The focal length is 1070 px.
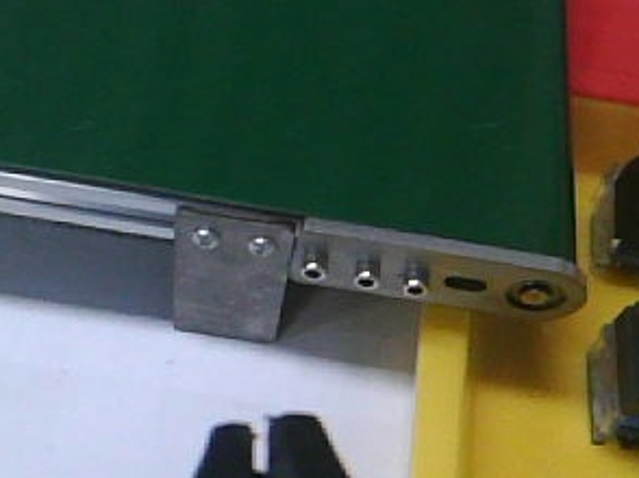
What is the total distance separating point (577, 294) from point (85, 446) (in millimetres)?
150

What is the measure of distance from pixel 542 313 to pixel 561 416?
5.3 cm

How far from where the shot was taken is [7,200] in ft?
0.947

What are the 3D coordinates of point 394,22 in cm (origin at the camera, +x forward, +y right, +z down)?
(33.0, 2.3, -6.7)

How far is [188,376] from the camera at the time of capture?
0.336m

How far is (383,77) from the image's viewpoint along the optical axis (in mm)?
318

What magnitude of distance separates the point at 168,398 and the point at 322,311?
0.194ft

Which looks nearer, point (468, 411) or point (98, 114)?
point (98, 114)

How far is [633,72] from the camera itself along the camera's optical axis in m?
0.427

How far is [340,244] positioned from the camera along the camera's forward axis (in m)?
0.289

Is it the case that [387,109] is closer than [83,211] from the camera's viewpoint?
No

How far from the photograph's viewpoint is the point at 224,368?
33.9cm

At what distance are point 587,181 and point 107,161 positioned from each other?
0.189m

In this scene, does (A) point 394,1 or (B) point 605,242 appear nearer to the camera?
(A) point 394,1

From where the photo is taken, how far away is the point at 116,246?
1.094 feet

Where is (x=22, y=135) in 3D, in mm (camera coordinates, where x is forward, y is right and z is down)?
(289, -81, -28)

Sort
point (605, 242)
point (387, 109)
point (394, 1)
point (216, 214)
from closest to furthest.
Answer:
1. point (216, 214)
2. point (387, 109)
3. point (394, 1)
4. point (605, 242)

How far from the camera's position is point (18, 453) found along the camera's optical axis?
0.316 meters

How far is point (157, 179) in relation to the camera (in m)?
0.288

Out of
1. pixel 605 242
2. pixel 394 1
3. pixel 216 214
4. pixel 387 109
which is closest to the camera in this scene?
pixel 216 214

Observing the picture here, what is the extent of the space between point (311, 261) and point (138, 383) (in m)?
0.077

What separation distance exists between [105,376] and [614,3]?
10.28 inches

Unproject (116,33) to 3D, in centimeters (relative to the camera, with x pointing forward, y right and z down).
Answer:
(31.2, -6.0, -6.1)
